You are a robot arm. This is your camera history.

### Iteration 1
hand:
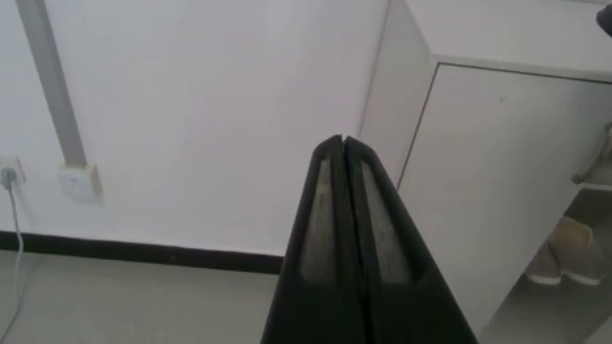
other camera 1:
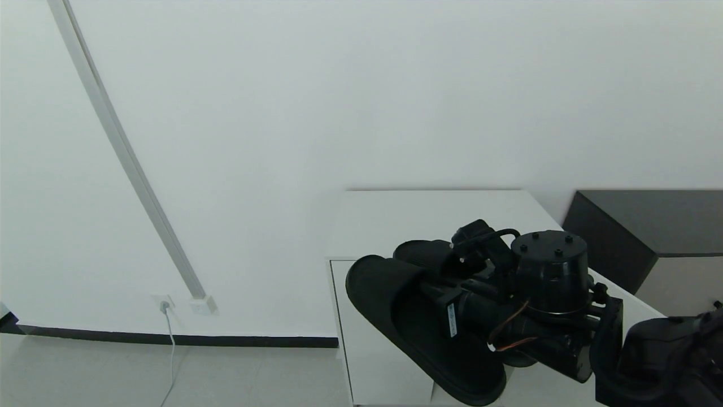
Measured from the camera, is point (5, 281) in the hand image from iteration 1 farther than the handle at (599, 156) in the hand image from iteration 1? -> yes

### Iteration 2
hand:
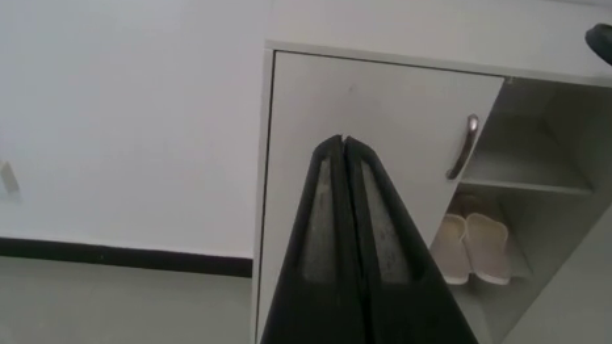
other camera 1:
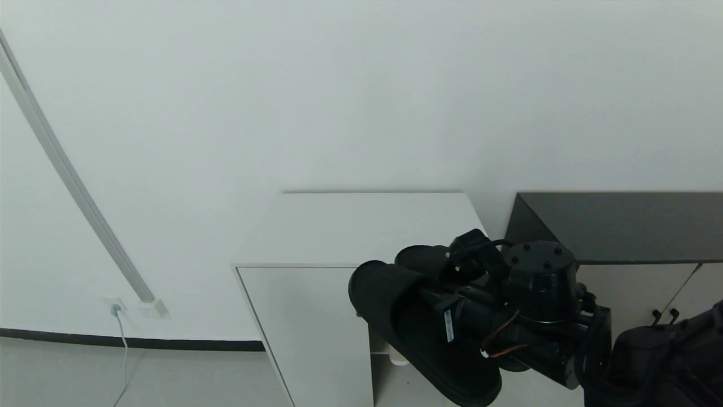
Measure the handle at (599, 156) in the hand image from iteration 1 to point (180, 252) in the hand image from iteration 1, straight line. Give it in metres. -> 0.870

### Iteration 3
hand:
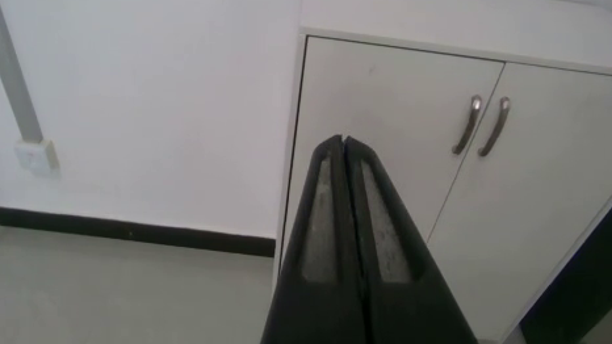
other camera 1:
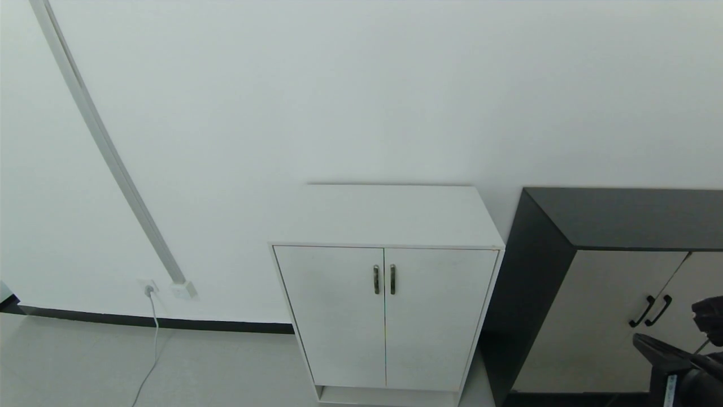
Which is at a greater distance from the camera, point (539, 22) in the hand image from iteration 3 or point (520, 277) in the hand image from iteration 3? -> point (520, 277) in the hand image from iteration 3
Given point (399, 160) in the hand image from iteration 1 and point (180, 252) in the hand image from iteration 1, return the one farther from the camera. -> point (180, 252) in the hand image from iteration 1
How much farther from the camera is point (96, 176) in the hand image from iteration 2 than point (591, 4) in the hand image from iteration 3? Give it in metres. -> 0.163
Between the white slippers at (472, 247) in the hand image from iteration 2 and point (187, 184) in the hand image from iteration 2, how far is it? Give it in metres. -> 0.566
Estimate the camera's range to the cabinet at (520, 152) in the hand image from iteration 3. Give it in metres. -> 0.580
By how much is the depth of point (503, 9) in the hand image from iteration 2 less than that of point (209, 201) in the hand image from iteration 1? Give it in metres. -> 0.373
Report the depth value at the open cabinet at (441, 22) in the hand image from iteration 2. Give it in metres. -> 0.493
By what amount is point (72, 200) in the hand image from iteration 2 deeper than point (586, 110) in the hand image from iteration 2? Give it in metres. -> 0.272
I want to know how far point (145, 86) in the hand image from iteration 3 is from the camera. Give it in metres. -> 0.846
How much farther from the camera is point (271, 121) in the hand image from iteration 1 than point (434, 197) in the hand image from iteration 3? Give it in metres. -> 0.162
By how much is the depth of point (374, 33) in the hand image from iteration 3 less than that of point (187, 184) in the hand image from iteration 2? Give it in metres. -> 0.410
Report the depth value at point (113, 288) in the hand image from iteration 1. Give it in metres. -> 1.018
